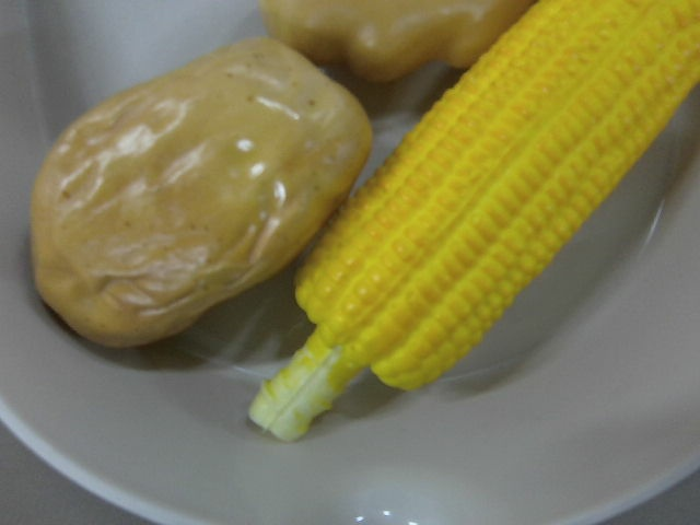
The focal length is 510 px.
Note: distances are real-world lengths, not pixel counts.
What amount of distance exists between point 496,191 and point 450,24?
1.89 inches

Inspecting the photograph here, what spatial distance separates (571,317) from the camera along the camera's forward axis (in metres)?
0.15

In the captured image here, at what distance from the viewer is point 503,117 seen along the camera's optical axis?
0.399 ft

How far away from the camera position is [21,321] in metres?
0.12

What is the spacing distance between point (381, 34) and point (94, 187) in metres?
0.08

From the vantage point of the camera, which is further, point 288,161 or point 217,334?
point 217,334

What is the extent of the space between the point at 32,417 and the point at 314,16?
115 millimetres

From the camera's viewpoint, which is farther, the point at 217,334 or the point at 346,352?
the point at 217,334

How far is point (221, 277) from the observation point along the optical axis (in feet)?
0.39

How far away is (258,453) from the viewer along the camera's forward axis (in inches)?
4.80

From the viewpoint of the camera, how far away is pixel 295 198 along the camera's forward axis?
117mm

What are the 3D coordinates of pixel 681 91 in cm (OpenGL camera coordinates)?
(8.3, 4.3, -12.6)

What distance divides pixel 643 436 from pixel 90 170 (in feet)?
0.45

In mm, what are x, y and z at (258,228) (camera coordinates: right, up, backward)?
(-21, 9, -116)

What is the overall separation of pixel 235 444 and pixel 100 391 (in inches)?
1.35

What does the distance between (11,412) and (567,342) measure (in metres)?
0.14

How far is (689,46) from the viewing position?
0.12 metres

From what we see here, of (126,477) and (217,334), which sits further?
(217,334)

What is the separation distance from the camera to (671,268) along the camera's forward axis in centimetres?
13.9

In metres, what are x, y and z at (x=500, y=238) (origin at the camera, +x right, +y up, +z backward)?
(0.035, 0.006, -0.120)

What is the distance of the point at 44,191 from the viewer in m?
0.12
